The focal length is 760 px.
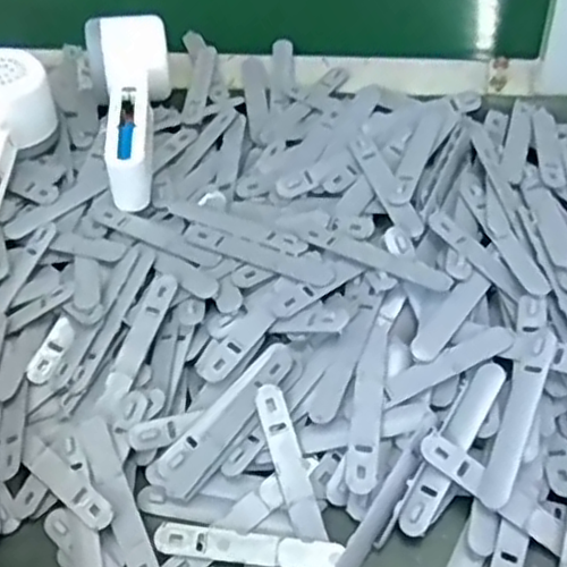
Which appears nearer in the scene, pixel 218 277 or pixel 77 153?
pixel 218 277

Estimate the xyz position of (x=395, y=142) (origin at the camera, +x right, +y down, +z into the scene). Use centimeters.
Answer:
(7.2, -9.0, 49.7)

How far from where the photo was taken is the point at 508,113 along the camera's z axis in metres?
0.533

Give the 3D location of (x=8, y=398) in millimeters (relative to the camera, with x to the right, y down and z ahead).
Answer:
(-154, 65, 424)

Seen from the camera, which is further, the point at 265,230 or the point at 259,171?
the point at 259,171

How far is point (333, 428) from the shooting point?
0.389 metres

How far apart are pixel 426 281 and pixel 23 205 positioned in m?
0.266

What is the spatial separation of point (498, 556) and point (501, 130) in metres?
0.290

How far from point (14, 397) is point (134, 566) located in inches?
4.79

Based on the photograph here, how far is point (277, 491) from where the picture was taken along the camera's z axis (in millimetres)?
385

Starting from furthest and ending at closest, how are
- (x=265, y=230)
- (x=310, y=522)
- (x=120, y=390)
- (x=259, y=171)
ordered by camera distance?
(x=259, y=171) > (x=265, y=230) > (x=120, y=390) > (x=310, y=522)

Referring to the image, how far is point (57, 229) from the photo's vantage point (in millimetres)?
484

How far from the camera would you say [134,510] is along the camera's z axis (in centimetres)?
38.1

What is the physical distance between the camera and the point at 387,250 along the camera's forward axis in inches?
17.04

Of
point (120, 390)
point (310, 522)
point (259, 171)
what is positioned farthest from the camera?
point (259, 171)

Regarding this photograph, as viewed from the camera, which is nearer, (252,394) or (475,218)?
(252,394)

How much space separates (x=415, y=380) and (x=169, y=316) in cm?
14.4

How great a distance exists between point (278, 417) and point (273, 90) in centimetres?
27.8

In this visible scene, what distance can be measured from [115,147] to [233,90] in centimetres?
14.1

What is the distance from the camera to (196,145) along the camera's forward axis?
21.18 inches

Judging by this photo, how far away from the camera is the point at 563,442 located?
0.383 meters

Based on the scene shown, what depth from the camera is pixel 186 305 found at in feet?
1.419

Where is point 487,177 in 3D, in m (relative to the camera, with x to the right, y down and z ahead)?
(0.123, -0.064, 0.466)
